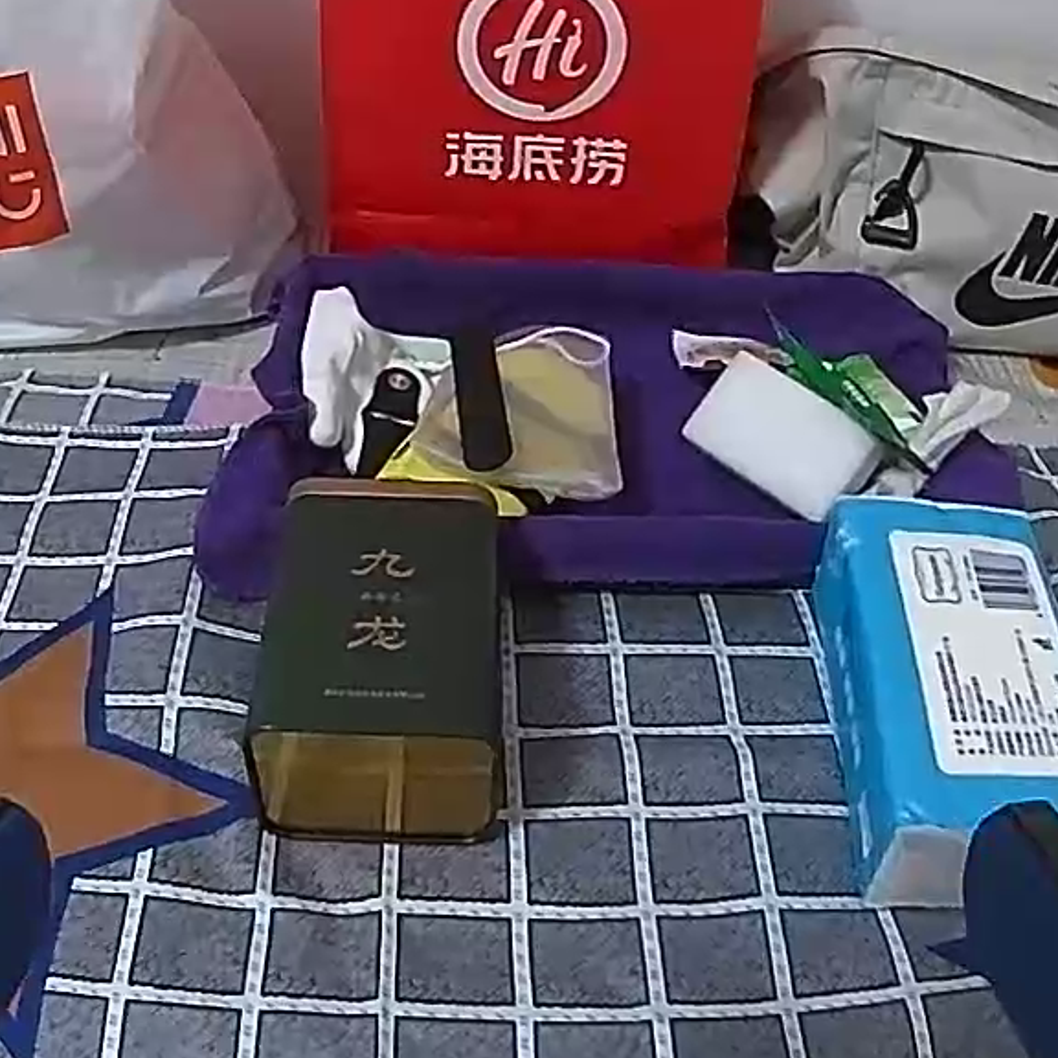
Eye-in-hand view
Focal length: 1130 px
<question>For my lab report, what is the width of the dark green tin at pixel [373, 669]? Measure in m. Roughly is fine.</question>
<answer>0.08 m</answer>
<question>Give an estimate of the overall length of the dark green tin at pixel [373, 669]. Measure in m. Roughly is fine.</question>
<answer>0.13 m</answer>
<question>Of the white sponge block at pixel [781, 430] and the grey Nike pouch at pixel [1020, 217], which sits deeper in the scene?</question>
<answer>the grey Nike pouch</answer>
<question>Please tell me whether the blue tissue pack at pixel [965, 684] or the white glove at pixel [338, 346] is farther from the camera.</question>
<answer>the white glove</answer>
